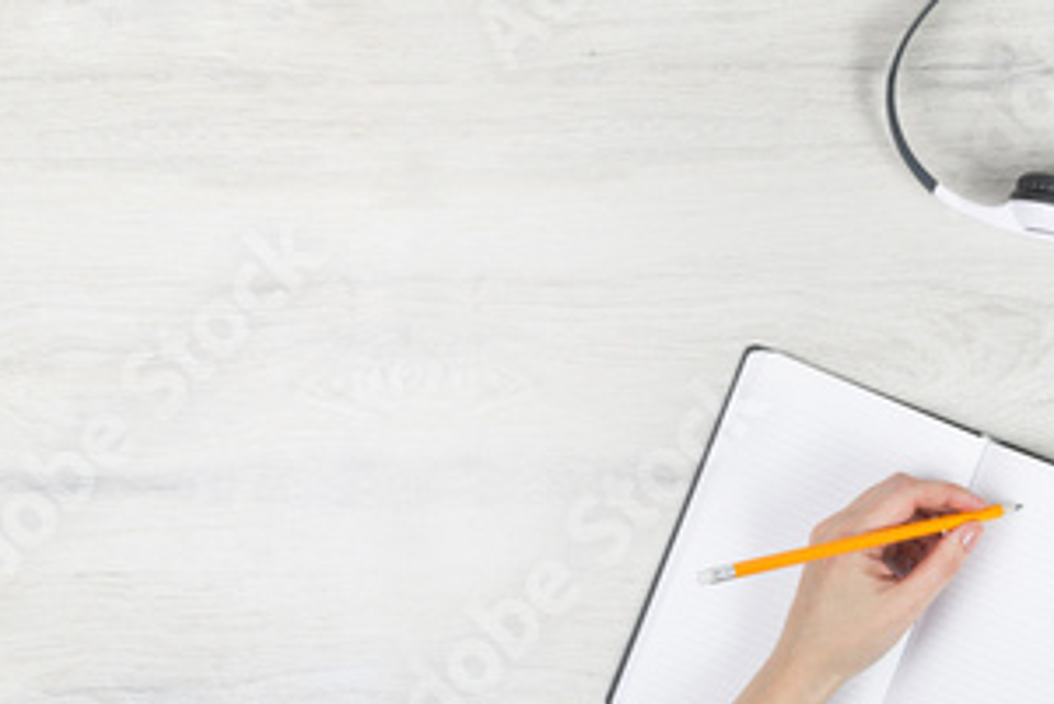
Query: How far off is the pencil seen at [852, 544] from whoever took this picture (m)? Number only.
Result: 0.960
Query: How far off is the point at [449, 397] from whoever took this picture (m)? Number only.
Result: 1.044
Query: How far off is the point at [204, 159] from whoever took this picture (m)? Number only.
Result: 1.058
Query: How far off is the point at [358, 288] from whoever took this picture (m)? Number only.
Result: 1.048
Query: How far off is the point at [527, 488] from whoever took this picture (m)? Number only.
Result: 1.039
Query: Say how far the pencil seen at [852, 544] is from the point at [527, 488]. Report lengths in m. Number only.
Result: 0.196
